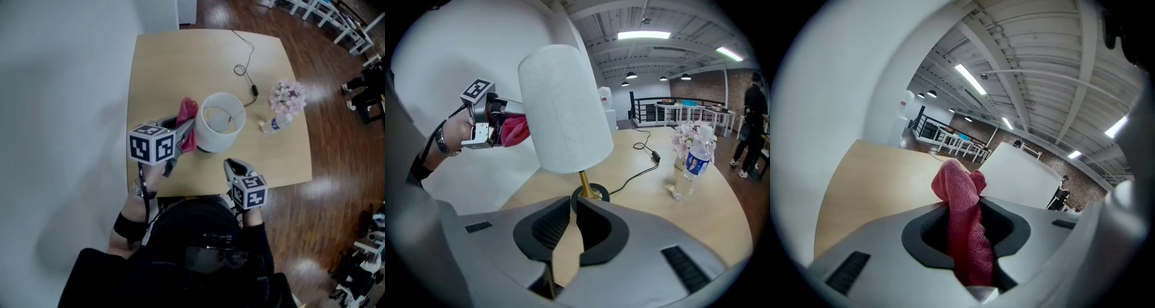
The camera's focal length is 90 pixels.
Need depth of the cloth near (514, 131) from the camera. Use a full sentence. From where the picture was taken, the cloth near (514, 131) is about 15.1 cm away.
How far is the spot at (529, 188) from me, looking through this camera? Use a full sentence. The spot at (529, 188) lies at roughly 46.0 cm from the camera.
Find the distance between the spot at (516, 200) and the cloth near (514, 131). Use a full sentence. Taking depth into account, the spot at (516, 200) and the cloth near (514, 131) are 42.4 cm apart.
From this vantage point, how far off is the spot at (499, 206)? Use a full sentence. The spot at (499, 206) appears at a camera distance of 34.3 cm.
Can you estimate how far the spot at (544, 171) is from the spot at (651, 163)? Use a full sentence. Between the spot at (651, 163) and the spot at (544, 171), the distance is 61.7 cm.
